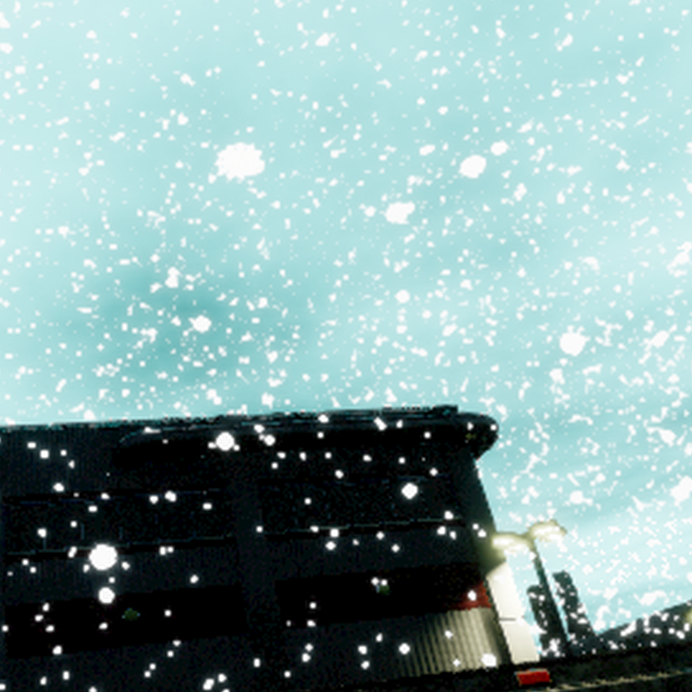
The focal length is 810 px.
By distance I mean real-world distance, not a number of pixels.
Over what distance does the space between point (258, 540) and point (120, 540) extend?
427 cm

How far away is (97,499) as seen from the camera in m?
24.2

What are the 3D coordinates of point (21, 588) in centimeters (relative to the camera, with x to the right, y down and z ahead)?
(-943, 726, 2194)

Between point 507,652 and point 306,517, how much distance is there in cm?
729

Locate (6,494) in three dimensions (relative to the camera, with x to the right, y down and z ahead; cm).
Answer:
(-1042, 478, 2317)

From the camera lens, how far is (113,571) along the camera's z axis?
2318cm

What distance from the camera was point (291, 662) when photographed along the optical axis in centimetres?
2372

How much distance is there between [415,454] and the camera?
29.1m

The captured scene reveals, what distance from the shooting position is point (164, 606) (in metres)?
23.2

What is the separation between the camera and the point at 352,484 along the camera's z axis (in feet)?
90.8

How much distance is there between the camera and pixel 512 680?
10.6 ft

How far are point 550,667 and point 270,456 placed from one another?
24.1 meters

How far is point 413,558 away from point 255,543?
5.29m

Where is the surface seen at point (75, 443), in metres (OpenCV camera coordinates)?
(-8.79, 3.40, 24.81)

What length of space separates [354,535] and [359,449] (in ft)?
10.3

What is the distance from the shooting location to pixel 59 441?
24.7m

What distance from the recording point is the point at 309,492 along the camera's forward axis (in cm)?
2700
